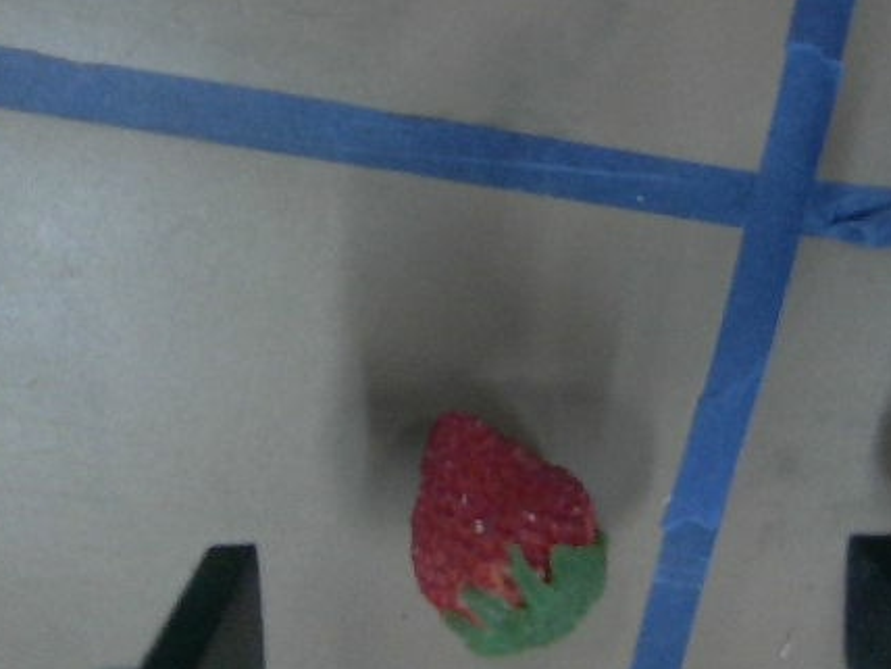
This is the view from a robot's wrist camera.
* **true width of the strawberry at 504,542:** 3.0 centimetres.
